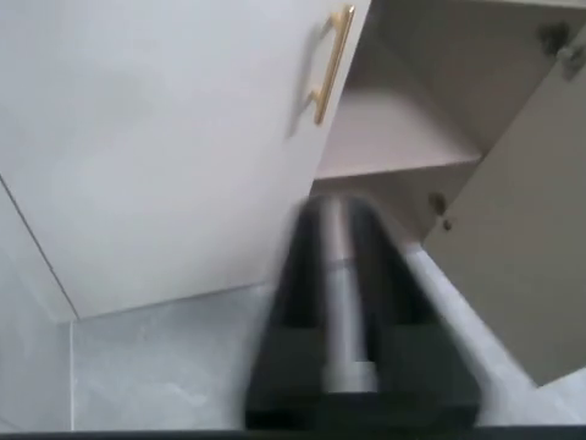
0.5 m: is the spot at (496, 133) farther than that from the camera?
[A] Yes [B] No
[A] Yes
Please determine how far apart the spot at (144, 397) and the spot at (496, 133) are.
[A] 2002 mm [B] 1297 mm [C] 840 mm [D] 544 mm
[C] 840 mm
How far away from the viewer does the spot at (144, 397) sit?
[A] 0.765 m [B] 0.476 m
[A] 0.765 m
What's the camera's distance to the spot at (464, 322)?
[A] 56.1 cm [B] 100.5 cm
[B] 100.5 cm
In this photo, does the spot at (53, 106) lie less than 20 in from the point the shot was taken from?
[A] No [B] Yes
[B] Yes
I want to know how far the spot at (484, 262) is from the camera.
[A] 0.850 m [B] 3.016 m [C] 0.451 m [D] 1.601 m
[A] 0.850 m
